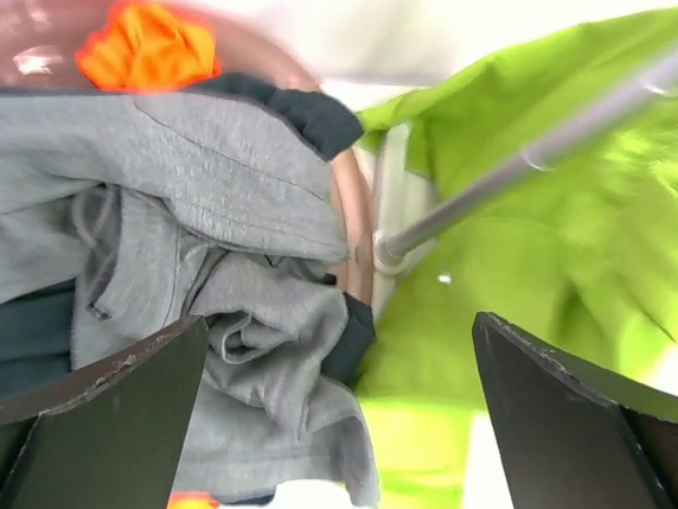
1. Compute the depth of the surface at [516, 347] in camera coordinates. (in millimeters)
The depth is 111 mm.
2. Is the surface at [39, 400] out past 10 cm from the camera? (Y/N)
N.
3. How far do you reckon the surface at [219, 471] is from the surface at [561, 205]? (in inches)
Just about 13.0 in.
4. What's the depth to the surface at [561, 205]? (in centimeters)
Close to 37.8 cm.
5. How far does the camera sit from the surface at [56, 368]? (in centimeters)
Looks like 31.1 cm.
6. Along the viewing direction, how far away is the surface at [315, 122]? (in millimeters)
405 mm from the camera.
